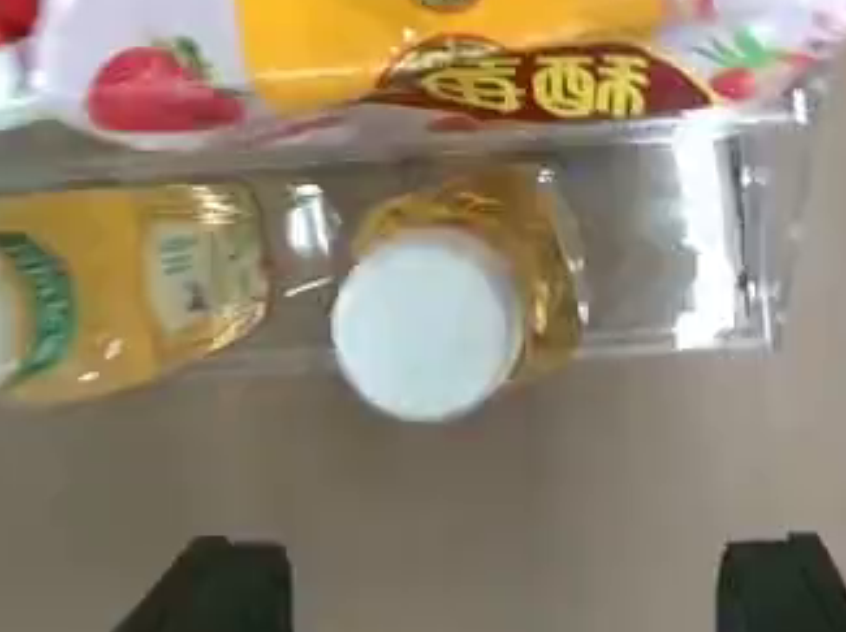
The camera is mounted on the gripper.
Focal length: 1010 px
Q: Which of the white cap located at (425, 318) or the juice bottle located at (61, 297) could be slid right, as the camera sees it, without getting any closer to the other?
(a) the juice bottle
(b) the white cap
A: b
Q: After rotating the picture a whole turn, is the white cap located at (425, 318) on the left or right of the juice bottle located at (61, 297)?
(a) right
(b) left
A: a
